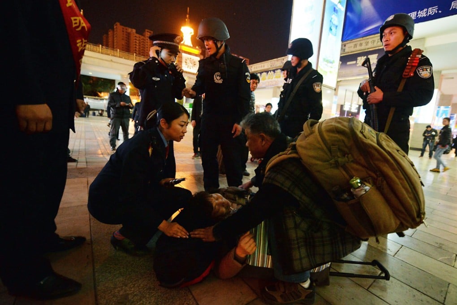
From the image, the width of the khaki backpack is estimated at 0.3 metres.
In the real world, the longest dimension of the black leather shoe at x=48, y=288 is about 0.3 metres.
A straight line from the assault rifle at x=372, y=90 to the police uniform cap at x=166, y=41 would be 1.6 metres long.
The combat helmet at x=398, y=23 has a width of 0.2 metres.
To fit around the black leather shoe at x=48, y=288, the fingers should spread 0.1 metres.
